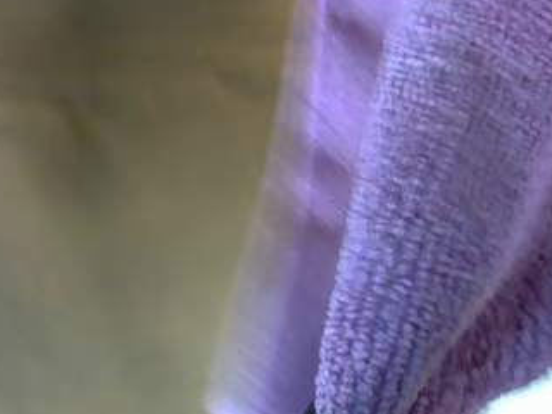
I want the one farther from the camera, the spot at (16, 185) or the spot at (192, 314).

The spot at (16, 185)

Guess how far the spot at (88, 223) is from the lens. In cm, please.

28.8 cm

Camera-to-spot at (423, 52) range? In cm, please.

16.5 cm

am i right that the spot at (166, 392) is further from camera than the spot at (528, 233)
Answer yes or no.

Yes

From the spot at (528, 233), how far is the spot at (88, 223)? In cm, please.

21.1 cm

Work out how far the spot at (407, 69) is from the camera's viewpoint. In cm, please.

16.9 cm

